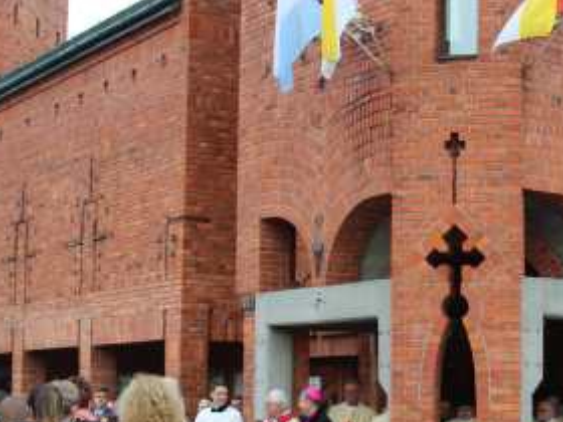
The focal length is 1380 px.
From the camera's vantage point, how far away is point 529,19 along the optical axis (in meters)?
12.3

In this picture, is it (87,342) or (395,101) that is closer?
(395,101)

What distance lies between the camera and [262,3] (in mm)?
16094

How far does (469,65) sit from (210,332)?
7184 millimetres

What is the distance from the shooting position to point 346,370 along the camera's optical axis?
62.4 ft

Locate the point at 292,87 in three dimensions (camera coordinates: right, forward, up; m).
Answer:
(0.12, 15.17, 1.36)

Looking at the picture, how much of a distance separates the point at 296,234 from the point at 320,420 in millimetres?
3418

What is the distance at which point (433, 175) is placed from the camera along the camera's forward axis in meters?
12.7

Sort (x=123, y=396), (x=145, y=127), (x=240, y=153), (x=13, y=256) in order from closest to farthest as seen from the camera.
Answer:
(x=123, y=396) → (x=240, y=153) → (x=145, y=127) → (x=13, y=256)

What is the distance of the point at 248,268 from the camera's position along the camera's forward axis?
51.3ft

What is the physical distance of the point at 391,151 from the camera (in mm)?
13157

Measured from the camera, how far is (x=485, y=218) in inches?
491

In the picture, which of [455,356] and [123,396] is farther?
[455,356]

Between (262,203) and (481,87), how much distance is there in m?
3.67

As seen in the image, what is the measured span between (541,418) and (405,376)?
3.05 m

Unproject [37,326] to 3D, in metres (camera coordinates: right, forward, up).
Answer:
(-4.04, 23.19, -1.92)

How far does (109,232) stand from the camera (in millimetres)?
20811

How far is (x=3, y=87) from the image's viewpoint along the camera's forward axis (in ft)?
82.2

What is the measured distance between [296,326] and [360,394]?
3629mm

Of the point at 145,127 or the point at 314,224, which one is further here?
the point at 145,127

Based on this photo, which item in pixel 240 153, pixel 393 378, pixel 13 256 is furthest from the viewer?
pixel 13 256

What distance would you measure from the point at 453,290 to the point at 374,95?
224cm

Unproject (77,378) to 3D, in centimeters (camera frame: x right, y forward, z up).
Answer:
(-150, 1030, -124)
